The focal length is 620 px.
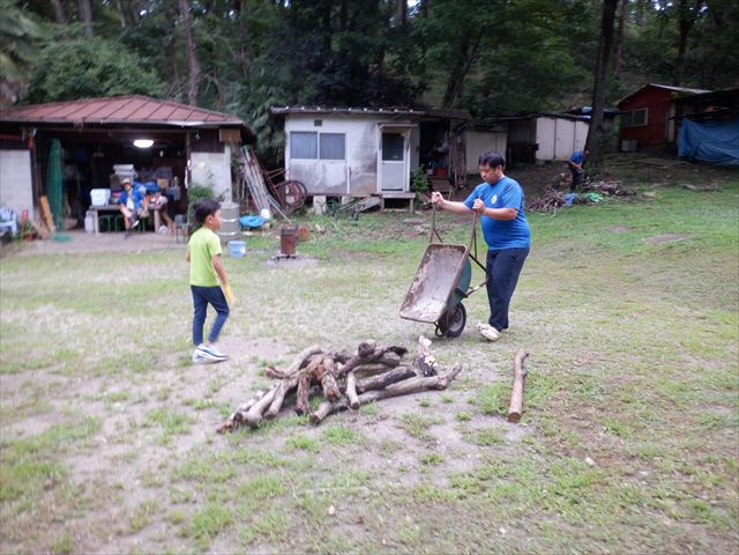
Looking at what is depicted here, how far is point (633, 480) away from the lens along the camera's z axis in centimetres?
340

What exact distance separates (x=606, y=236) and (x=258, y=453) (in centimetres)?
1124

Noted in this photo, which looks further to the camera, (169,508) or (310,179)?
(310,179)

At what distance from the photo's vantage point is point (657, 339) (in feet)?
19.9

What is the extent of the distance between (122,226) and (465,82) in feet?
58.6

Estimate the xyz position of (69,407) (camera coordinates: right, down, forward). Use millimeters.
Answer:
(-2215, 960, 4613)

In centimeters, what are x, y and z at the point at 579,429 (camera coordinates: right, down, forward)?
(135, 98, 403)

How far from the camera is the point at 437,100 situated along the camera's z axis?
110ft

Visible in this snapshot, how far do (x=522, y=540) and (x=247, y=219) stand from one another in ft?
46.3

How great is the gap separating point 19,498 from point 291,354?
2847 mm

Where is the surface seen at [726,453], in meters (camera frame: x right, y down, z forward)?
(2.10, 1.04, 3.67)

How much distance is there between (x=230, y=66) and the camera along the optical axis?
2705cm

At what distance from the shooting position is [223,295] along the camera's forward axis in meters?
5.75

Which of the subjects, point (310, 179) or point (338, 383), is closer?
point (338, 383)

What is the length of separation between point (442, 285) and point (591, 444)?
100 inches

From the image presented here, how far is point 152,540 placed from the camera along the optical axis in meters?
2.93

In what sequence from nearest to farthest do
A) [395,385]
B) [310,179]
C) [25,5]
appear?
[395,385] < [310,179] < [25,5]

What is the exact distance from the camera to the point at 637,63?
3556 centimetres

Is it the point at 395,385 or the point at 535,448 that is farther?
the point at 395,385

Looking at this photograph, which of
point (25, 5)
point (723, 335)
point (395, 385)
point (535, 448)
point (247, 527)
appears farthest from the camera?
point (25, 5)

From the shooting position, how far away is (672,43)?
34.5 metres

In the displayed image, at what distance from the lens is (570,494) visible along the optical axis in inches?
128

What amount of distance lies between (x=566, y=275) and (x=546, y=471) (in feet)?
23.4
